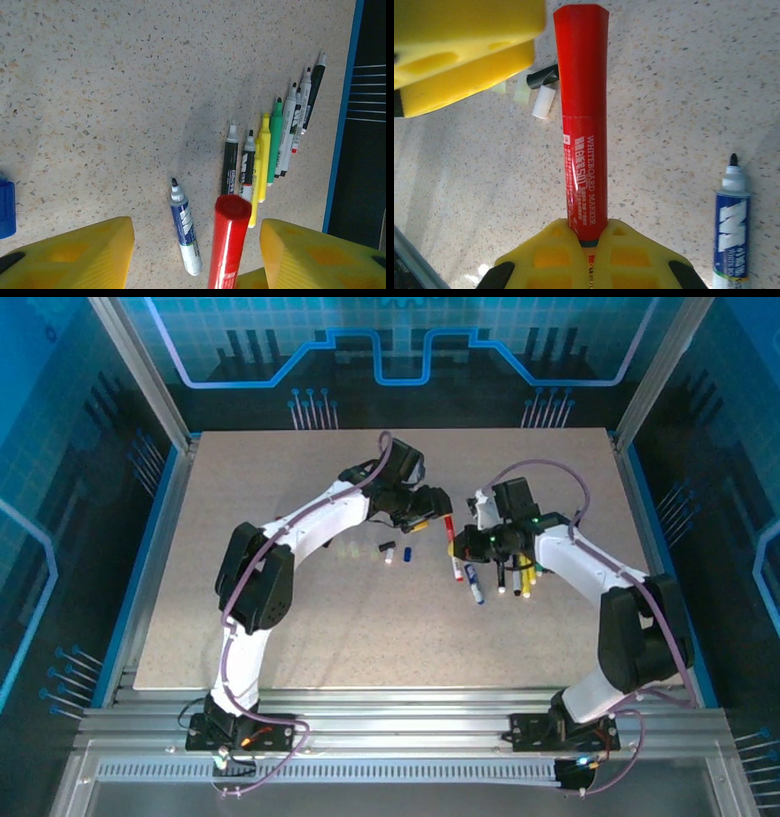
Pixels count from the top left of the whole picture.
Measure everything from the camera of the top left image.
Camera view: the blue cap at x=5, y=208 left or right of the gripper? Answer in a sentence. Aligning the TCP with the blue cap at x=5, y=208 requires a shift to the left.
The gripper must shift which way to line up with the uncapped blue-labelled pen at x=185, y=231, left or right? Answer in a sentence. With respect to the fingers, the uncapped blue-labelled pen at x=185, y=231 is located on the left.
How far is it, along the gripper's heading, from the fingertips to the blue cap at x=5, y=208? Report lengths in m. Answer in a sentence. Projected onto the approach axis, the distance from the fingertips to the blue cap at x=5, y=208 comes to 0.039 m.
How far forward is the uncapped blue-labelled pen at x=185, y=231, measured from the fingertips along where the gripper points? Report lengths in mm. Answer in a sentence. The remaining forward travel before the fingers are even with the uncapped blue-labelled pen at x=185, y=231 is 102 mm.
